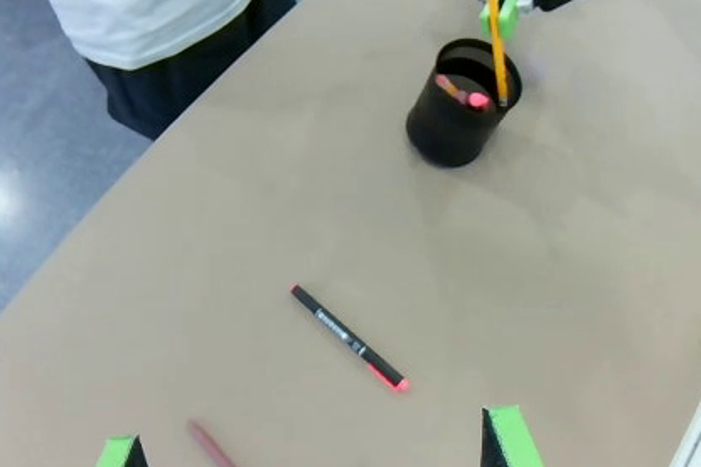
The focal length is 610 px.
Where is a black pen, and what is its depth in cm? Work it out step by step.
Pixel: (339, 329)
Endpoints: (294, 288), (406, 390)
Apparent span = √((406 - 294)² + (390 - 288)²) = 151 px
True span ≈ 13.4 cm
Depth = focal length · true span / apparent span = 610 · 13.4 / 151 = 54.1 cm
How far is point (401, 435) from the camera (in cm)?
50.3
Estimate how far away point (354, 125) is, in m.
0.620
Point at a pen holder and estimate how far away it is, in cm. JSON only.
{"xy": [447, 128], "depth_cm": 54.1}
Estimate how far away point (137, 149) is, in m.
1.751
